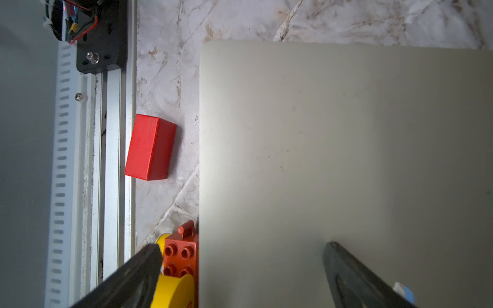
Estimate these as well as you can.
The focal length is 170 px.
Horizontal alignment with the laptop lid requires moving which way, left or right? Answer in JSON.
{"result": "right"}

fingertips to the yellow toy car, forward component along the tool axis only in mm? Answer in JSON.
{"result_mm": 29}

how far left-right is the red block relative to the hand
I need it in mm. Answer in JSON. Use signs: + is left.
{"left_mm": 90}

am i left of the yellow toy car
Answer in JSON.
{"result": false}

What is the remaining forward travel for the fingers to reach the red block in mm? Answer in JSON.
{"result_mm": 87}

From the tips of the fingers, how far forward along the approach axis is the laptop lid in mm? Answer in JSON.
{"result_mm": 33}

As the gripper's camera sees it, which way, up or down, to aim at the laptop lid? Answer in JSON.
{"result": "up"}

